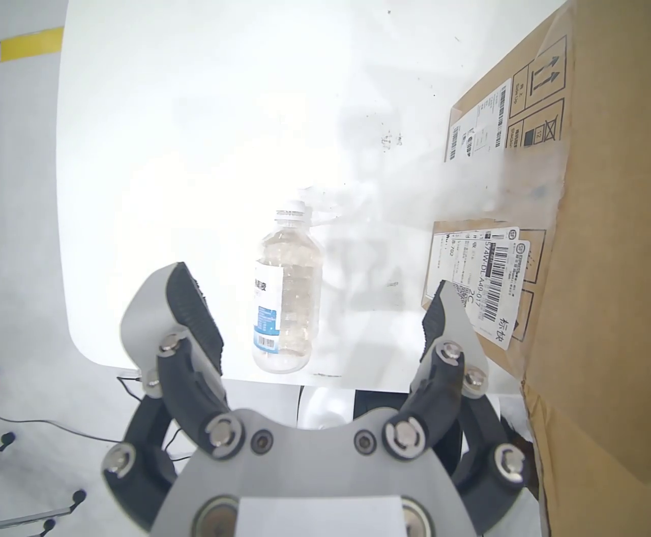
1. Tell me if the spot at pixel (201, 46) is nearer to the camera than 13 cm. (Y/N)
N
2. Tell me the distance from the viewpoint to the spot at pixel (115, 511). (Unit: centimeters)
Around 110.9 cm.
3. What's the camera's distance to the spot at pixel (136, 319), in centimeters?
7.9 cm or so.
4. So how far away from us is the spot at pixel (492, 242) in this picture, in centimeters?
The spot at pixel (492, 242) sits about 18.0 cm away.
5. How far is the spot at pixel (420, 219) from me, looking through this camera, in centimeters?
The depth is 28.8 cm.
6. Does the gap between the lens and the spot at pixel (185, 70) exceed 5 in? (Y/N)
Y
